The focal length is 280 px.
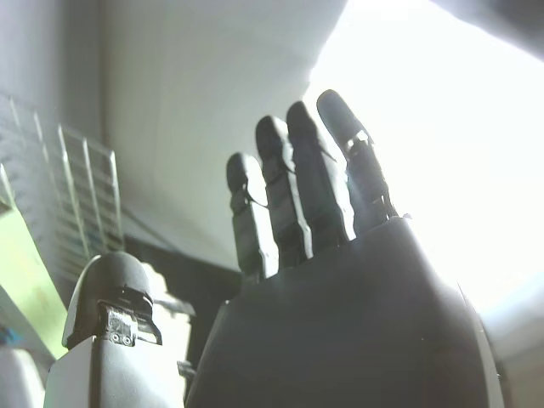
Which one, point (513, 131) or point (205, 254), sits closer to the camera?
point (513, 131)

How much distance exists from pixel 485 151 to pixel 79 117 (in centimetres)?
57.1

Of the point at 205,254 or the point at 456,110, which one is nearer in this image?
the point at 456,110

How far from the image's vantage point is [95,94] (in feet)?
1.26

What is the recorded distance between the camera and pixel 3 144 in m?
0.28

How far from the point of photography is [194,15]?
32.6 centimetres

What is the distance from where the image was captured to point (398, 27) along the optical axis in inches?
12.45

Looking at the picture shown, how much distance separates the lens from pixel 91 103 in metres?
0.38

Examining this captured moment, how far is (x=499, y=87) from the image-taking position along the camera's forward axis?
34.3cm

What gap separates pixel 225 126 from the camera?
1.321 feet

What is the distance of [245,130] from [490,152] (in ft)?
1.17

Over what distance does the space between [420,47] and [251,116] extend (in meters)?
0.23

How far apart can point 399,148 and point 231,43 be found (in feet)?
0.87

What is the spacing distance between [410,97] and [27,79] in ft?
1.45

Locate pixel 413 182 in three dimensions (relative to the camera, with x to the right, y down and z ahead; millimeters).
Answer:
(197, -46, 433)

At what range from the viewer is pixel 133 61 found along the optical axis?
362 millimetres

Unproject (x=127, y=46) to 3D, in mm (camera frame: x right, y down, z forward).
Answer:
(-207, -213, 352)

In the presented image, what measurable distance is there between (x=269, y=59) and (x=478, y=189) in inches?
14.48

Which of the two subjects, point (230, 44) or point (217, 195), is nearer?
point (230, 44)

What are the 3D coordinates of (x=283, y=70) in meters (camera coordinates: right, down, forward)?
(-0.006, -0.181, 0.352)

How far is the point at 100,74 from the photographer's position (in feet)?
1.23
